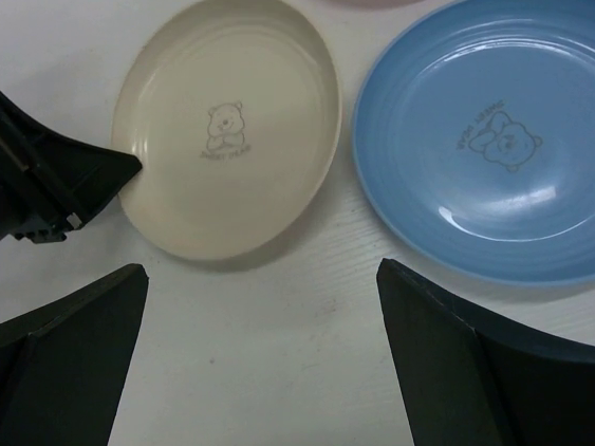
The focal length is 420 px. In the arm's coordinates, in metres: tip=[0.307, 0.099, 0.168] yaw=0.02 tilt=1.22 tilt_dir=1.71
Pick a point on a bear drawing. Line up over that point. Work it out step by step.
Bear drawing: pixel (504, 142)
Going straight down, the gripper lands at: (333, 310)
Gap right in the image ≈ 0.121 m
Gap up in the image ≈ 0.104 m
Image right, in the arm's axes = (cos(yaw), sin(yaw)) = (cos(0.02), sin(0.02)) = (1.000, 0.020)
Image up, in the arm's axes = (-sin(yaw), cos(yaw)) = (-0.020, 1.000)
Move = gap right * image right + gap up * image up = 0.121 * (1.000, 0.020) + 0.104 * (-0.020, 1.000) = (0.119, 0.106) m
Target = tip + move = (0.307, 0.099) + (0.119, 0.106) = (0.426, 0.205) m
Distance to move = sqrt(0.119^2 + 0.106^2) = 0.159 m
Lined up before moving (within 0.02 m)? 0.159 >= 0.02, so no
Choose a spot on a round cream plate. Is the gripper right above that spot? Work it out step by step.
Round cream plate: pixel (227, 113)
Going straight down, the gripper lands at: (333, 310)
Gap right in the image ≈ -0.077 m
Gap up in the image ≈ 0.160 m
Image right, in the arm's axes = (cos(yaw), sin(yaw)) = (cos(0.02), sin(0.02)) = (1.000, 0.020)
Image up, in the arm's axes = (-sin(yaw), cos(yaw)) = (-0.020, 1.000)
Move = gap right * image right + gap up * image up = -0.077 * (1.000, 0.020) + 0.160 * (-0.020, 1.000) = (-0.080, 0.158) m
Target = tip + move = (0.307, 0.099) + (-0.080, 0.158) = (0.227, 0.257) m
Distance to move = sqrt((-0.080)^2 + 0.158^2) = 0.177 m
Lined up (within 0.02 m)? 0.177 >= 0.02, so no
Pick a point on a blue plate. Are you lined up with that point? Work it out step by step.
Blue plate: pixel (483, 115)
Going straight down, the gripper lands at: (333, 310)
Gap right in the image ≈ 0.111 m
Gap up in the image ≈ 0.124 m
Image right, in the arm's axes = (cos(yaw), sin(yaw)) = (cos(0.02), sin(0.02)) = (1.000, 0.020)
Image up, in the arm's axes = (-sin(yaw), cos(yaw)) = (-0.020, 1.000)
Move = gap right * image right + gap up * image up = 0.111 * (1.000, 0.020) + 0.124 * (-0.020, 1.000) = (0.109, 0.126) m
Target = tip + move = (0.307, 0.099) + (0.109, 0.126) = (0.416, 0.225) m
Distance to move = sqrt(0.109^2 + 0.126^2) = 0.167 m
Lined up (within 0.02 m)? 0.167 >= 0.02, so no
